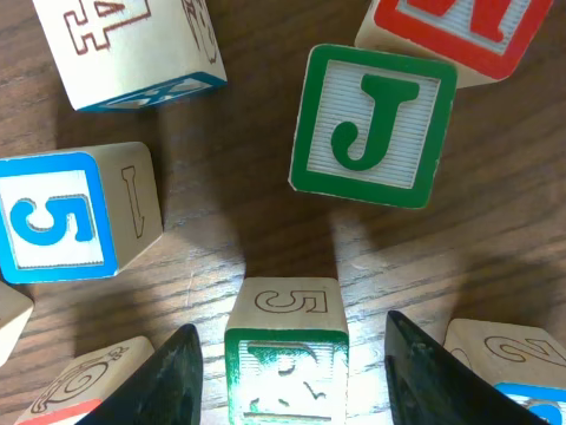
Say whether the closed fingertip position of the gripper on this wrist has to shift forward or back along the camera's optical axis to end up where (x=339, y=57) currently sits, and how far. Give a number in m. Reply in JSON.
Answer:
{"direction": "back", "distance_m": 0.019}

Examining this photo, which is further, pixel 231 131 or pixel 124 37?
pixel 231 131

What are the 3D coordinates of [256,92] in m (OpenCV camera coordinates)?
(-0.007, -0.034, 0.108)

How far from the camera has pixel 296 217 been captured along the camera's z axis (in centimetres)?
11.6

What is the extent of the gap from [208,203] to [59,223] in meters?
0.041

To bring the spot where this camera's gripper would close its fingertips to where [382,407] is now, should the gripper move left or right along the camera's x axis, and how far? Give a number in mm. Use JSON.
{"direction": "right", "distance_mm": 35}

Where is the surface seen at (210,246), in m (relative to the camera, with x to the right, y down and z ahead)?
(-0.023, 0.010, 0.120)

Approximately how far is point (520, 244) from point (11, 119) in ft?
0.516

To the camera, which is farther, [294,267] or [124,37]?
[294,267]

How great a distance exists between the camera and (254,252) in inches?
4.70

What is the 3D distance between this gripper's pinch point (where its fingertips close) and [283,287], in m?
0.022

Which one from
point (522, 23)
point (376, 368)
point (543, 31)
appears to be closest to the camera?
point (522, 23)

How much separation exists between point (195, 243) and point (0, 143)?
67 millimetres

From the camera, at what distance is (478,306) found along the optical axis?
0.120m

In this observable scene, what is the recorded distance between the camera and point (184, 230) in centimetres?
11.9

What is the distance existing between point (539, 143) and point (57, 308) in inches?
6.25

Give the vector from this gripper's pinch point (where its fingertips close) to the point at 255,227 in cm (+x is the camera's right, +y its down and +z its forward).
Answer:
(-0.8, -3.0, 2.2)

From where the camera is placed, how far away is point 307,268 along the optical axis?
0.120 metres

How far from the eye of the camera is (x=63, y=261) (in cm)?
9.0

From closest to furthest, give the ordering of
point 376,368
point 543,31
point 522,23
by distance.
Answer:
1. point 522,23
2. point 543,31
3. point 376,368

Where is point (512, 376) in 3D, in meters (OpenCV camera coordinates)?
(0.056, 0.040, 0.094)

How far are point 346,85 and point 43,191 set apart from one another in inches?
2.81

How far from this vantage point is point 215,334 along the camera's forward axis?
0.127 meters

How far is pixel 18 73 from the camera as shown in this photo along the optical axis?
0.110 metres

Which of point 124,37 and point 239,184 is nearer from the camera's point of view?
point 124,37

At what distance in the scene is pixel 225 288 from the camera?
123 millimetres

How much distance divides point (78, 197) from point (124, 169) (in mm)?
14
